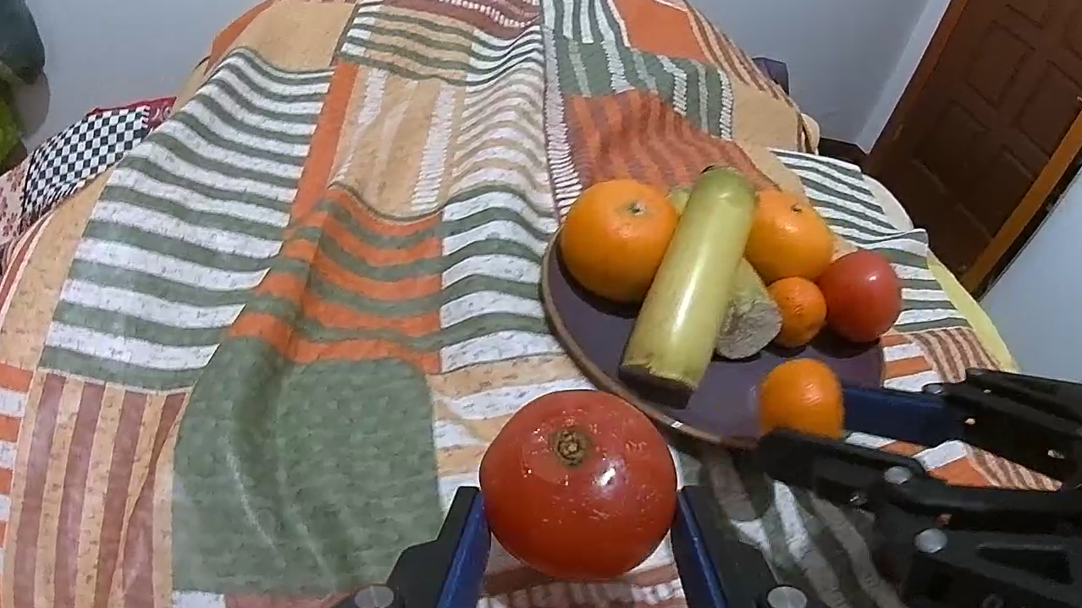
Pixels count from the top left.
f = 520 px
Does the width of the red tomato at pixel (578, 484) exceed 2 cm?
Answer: Yes.
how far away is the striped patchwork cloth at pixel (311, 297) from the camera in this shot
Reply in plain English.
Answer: Close to 21.3 cm.
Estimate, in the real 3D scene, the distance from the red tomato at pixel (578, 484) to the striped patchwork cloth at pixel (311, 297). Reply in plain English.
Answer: About 17.3 cm.
